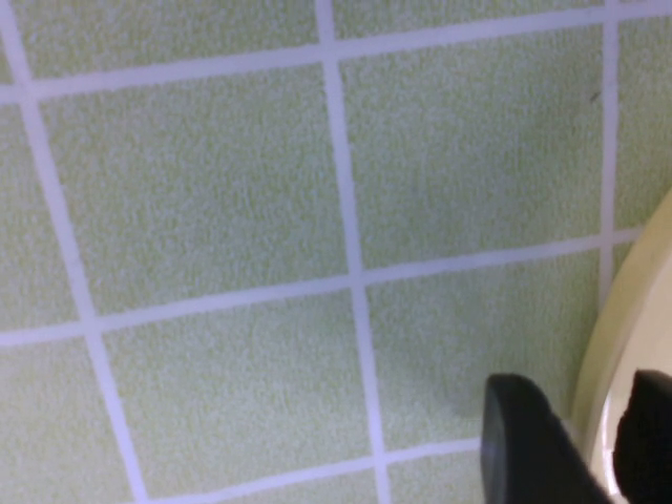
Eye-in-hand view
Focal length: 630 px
[request] What's the range from the camera to the spot at <143, 320>, in metres? A rough figure will do. Digits only.
[reply] 0.12
[request] From the viewpoint of this shot, is the spot at <503, 260> under 0.2m away? (Y/N)
[reply] Y
[request] Verify: the spot at <425, 317> has smaller depth from the camera than the spot at <501, 408>. (Y/N)
[reply] N
[request] what is distance of the spot at <532, 135> to the camera
[metres] A rough figure will do. Digits only.
[reply] 0.12
[request] i need the depth for the spot at <513, 339>
[metres] A rough figure will do. Digits only.
[reply] 0.13
